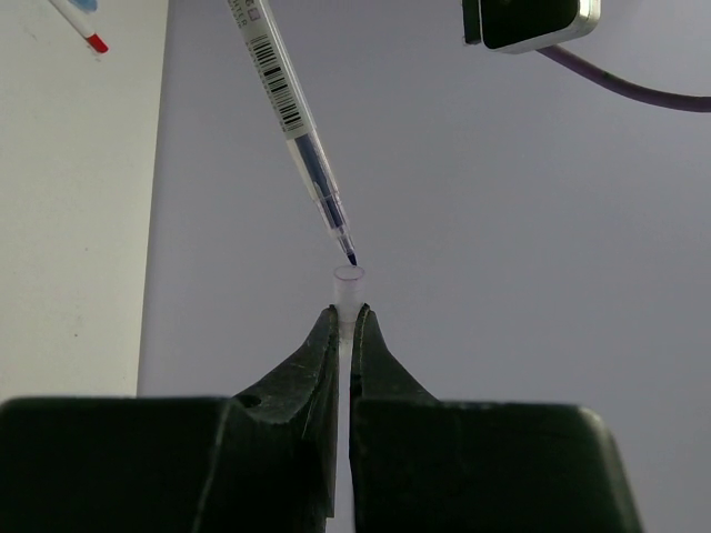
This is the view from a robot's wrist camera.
Which is closer to where the photo was taken from, the thin pen at column 298, row 122 or pixel column 191, row 239?

thin pen at column 298, row 122

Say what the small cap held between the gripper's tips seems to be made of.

It seems to be made of clear plastic.

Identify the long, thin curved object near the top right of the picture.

It looks like a purplish cable.

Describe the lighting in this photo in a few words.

Dim and rather flat.

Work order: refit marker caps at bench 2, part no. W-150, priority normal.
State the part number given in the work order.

The part number is W-150.

